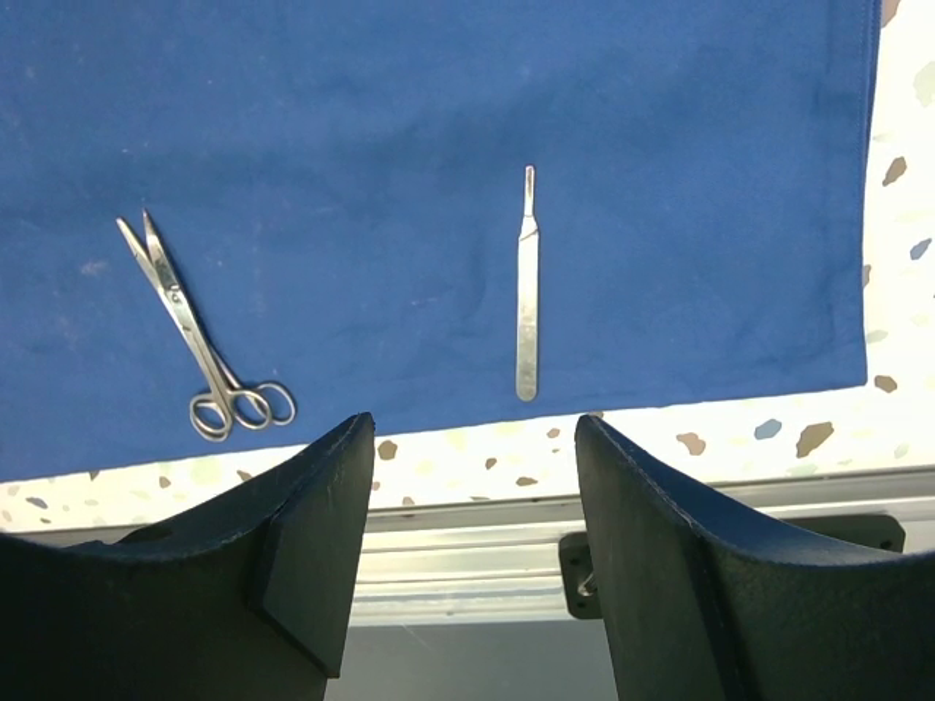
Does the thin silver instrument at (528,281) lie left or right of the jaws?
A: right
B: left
A

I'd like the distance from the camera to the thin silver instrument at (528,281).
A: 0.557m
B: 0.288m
B

